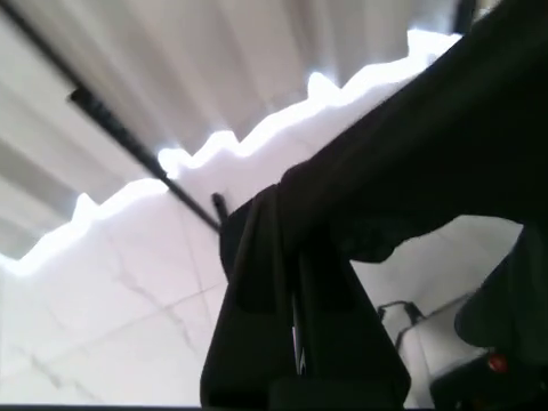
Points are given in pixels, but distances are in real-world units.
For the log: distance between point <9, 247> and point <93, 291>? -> ~0.415 m
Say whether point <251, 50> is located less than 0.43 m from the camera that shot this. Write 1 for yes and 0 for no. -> 0
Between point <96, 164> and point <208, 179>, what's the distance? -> ~0.371 m
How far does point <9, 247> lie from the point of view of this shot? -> ~1.288 m
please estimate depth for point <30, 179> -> ~1.121 m
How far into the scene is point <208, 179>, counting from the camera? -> ~1.264 m
